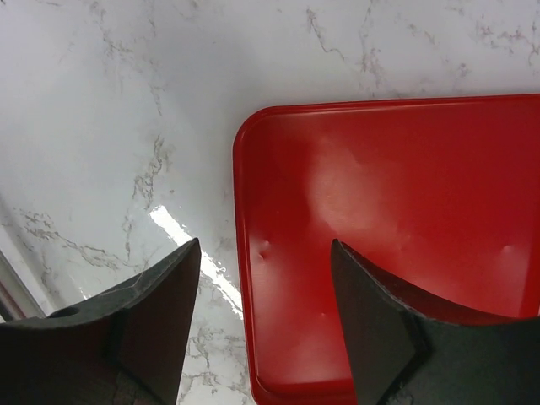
The horizontal offset in the image from the tool tip to the lid located at [405, 211] is 7.8 cm right.
Counting only the direction the gripper points, the lid located at [405, 211] is ahead of the jaw tips by 3.4 cm.
